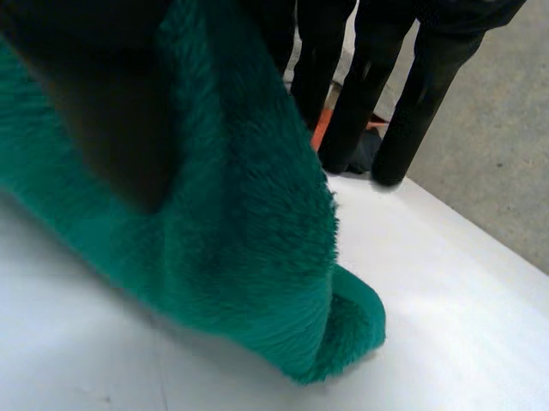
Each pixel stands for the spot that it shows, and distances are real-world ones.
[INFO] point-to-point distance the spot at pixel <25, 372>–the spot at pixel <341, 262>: 20.1 centimetres
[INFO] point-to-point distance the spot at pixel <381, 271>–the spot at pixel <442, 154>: 44.9 centimetres
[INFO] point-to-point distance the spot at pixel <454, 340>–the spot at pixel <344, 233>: 11.9 centimetres
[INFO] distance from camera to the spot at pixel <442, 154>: 62.7 centimetres
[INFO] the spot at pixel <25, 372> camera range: 11.6 centimetres
